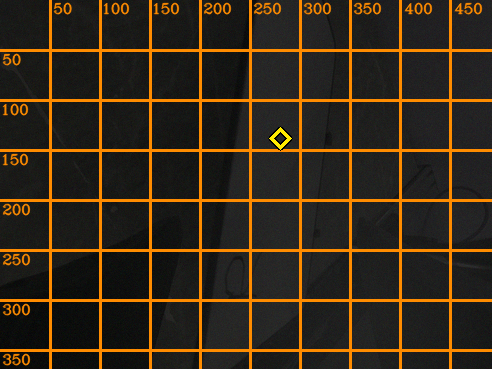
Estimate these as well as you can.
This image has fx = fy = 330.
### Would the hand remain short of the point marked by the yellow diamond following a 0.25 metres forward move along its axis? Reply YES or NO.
NO

